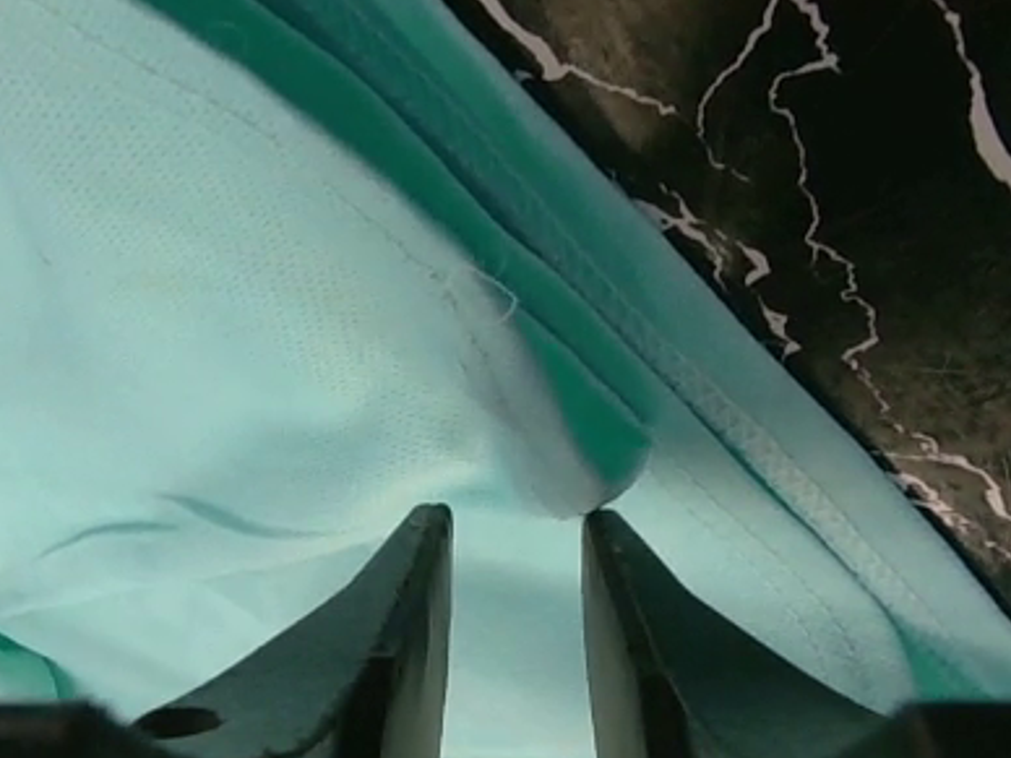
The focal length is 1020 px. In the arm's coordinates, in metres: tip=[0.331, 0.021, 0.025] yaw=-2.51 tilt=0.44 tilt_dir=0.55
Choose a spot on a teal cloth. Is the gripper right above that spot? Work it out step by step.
Teal cloth: pixel (199, 266)
Spot straight below the gripper: (537, 488)
Gap right in the picture ≈ -0.048 m
Gap up in the picture ≈ 0.033 m
Picture right, in the arm's axes = (cos(yaw), sin(yaw)) = (cos(-2.51), sin(-2.51)) = (-0.807, -0.590)
Picture up, in the arm's axes = (-sin(yaw), cos(yaw)) = (0.590, -0.807)
Move = gap right × picture right + gap up × picture up = -0.048 × (-0.807, -0.590) + 0.033 × (0.590, -0.807) = (0.058, 0.002) m
Target = tip + move = (0.331, 0.021) + (0.058, 0.002) = (0.389, 0.023) m
Distance to move = √(0.058² + 0.002²) = 0.058 m
Lined up (within 0.02 m)? 0.058 ≥ 0.02, so no
